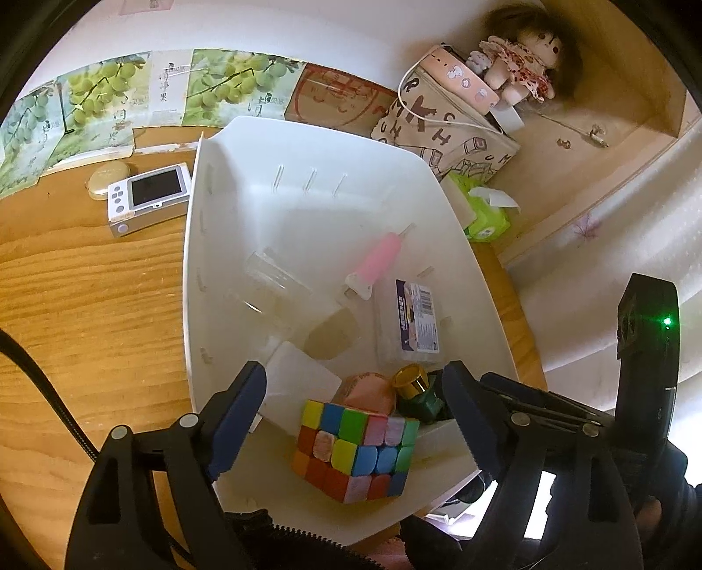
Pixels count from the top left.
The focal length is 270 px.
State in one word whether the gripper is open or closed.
Open
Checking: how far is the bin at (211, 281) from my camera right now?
200 millimetres
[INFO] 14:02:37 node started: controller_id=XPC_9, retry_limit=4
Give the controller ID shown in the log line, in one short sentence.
The controller ID is XPC_9.
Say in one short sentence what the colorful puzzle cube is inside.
The colorful puzzle cube is in the white bin.
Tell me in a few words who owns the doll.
Can't tell from the photo.
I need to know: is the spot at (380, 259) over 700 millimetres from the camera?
no
